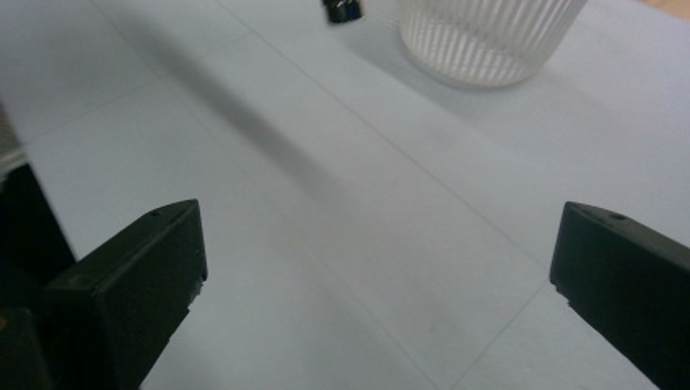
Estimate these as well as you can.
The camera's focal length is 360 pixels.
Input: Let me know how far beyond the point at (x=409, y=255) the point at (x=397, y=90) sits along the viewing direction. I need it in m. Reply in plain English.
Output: From the camera, the point at (x=397, y=90) is more distant than the point at (x=409, y=255) by 0.073 m.
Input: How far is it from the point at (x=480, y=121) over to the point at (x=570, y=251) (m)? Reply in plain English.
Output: The 3D distance between the point at (x=480, y=121) and the point at (x=570, y=251) comes to 0.193 m.
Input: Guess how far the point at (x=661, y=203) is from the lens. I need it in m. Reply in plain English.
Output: The point at (x=661, y=203) lies at roughly 0.222 m from the camera.
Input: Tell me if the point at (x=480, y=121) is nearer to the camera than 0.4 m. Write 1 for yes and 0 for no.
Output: 1
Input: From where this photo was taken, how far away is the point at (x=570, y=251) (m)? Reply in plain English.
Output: The distance between the lens and the point at (x=570, y=251) is 0.086 m.
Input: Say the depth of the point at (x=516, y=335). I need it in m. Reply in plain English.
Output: Measured from the camera, the point at (x=516, y=335) is 0.182 m away.
